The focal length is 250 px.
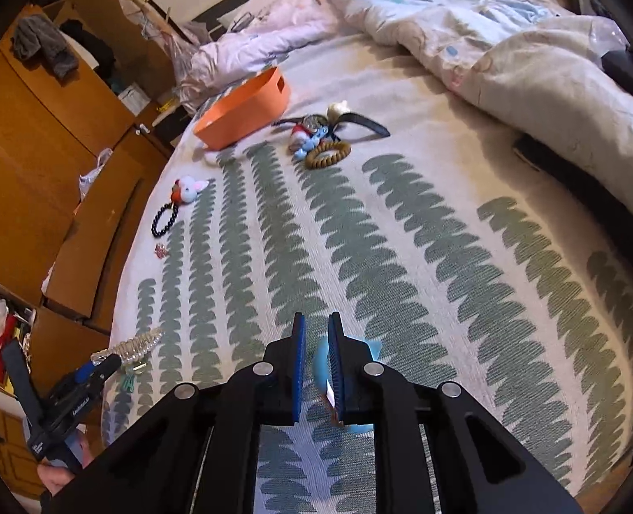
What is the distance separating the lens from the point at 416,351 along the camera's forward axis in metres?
0.15

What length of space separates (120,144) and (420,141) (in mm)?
1559

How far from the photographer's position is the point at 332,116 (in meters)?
0.30

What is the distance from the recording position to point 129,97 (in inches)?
44.27

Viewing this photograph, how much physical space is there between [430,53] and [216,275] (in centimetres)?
43.9

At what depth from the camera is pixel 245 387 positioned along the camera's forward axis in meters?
0.07

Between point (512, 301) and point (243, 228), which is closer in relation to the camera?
point (512, 301)

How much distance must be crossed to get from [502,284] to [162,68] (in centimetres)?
198.1

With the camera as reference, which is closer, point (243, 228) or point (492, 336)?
point (492, 336)

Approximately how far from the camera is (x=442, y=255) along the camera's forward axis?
0.17 meters

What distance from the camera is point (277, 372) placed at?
75mm

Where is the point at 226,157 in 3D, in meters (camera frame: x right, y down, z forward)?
(-0.154, -0.170, 0.394)

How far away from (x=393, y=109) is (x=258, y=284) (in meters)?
0.28

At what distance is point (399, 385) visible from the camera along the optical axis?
0.07m

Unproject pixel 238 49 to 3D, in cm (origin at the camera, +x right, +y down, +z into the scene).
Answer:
(-26.1, -70.1, 62.0)

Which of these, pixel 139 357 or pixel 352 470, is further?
pixel 139 357

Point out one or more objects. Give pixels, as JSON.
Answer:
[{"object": "blurred blue-green bangle", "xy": [321, 365]}, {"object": "rumpled duvet", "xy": [503, 55]}]

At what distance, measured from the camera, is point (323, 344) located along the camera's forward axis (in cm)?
17.3
